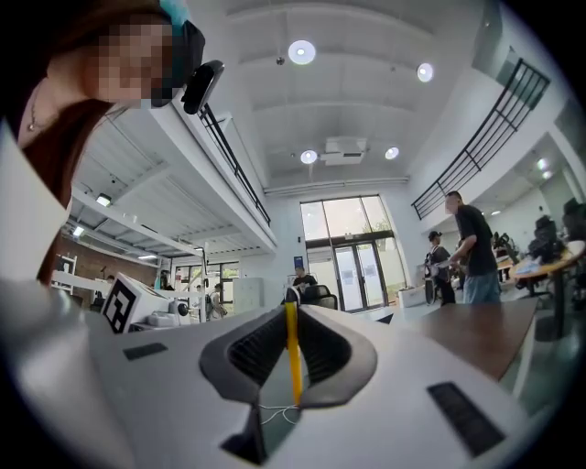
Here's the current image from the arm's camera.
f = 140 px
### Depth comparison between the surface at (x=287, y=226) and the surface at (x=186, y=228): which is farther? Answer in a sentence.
The surface at (x=287, y=226) is more distant.

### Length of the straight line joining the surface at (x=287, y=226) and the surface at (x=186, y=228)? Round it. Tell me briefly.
Somewhere around 3.0 metres.

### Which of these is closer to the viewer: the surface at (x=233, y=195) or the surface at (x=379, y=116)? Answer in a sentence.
The surface at (x=233, y=195) is closest.

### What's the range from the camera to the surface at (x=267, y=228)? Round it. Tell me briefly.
Close to 3.4 metres.

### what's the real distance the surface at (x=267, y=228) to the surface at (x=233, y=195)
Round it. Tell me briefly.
1.6 metres or so.

